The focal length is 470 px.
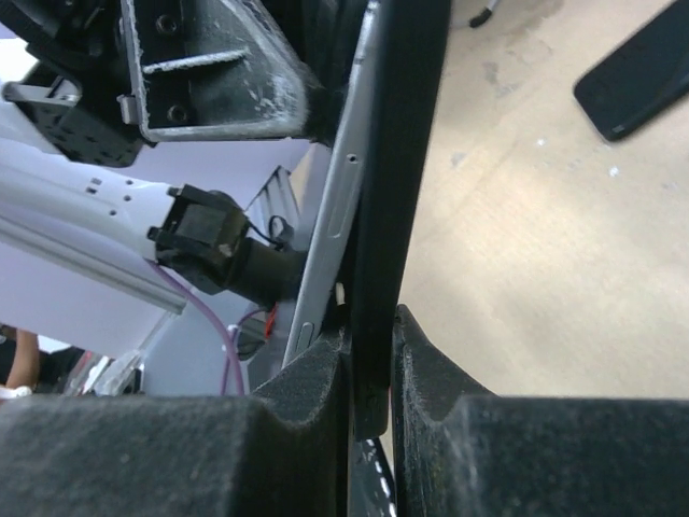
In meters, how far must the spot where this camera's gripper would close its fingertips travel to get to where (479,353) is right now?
0.160

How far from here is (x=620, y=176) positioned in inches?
10.30

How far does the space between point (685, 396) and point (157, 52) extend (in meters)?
0.247

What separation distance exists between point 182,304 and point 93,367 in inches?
27.99

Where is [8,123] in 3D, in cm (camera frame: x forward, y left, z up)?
(31.7, 21.7, 8.7)

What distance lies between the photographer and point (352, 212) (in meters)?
0.101

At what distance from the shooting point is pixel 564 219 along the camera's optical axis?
0.280m

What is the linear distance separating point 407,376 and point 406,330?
0.094 feet

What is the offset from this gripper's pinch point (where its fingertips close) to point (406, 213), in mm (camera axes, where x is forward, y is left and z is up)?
(-50, -4, 27)

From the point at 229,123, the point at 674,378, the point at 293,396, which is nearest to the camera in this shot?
the point at 293,396

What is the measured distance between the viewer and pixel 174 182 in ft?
2.434

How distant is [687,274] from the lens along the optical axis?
0.683 ft

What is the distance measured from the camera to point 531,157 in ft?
1.074

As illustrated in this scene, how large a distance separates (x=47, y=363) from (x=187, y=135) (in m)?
1.789

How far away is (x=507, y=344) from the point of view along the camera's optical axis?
271 millimetres

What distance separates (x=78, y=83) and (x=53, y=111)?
38 millimetres

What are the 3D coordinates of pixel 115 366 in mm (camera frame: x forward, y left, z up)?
(897, 426, -203)

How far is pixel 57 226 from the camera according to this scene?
702 mm

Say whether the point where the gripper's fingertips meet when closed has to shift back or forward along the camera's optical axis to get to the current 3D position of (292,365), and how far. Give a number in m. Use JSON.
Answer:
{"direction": "back", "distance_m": 0.055}

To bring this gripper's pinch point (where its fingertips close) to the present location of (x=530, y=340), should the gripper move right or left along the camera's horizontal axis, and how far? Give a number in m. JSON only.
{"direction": "right", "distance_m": 0.097}

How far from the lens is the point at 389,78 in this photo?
81 mm

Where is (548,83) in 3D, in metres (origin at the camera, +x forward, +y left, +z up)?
(0.350, -0.157, 0.135)

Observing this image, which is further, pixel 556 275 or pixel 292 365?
pixel 556 275

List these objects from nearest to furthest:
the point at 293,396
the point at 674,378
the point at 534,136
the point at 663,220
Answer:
the point at 293,396 < the point at 674,378 < the point at 663,220 < the point at 534,136

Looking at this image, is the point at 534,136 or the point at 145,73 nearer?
the point at 145,73

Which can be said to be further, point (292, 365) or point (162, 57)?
point (162, 57)

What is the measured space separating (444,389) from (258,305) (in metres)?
0.465
